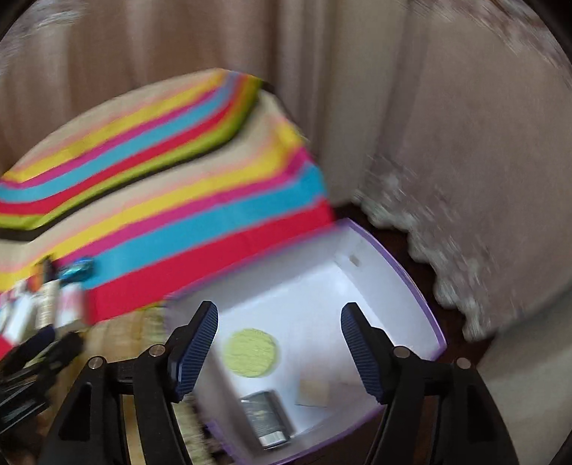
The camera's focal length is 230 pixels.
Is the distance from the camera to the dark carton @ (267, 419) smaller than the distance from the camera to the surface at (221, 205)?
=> yes
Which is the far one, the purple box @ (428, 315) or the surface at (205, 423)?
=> the purple box @ (428, 315)
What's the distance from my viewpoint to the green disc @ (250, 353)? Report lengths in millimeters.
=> 312 millimeters
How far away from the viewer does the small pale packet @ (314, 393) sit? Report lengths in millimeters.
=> 285 millimeters
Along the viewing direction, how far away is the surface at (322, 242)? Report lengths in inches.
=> 13.6 inches
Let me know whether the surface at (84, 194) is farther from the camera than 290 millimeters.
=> yes
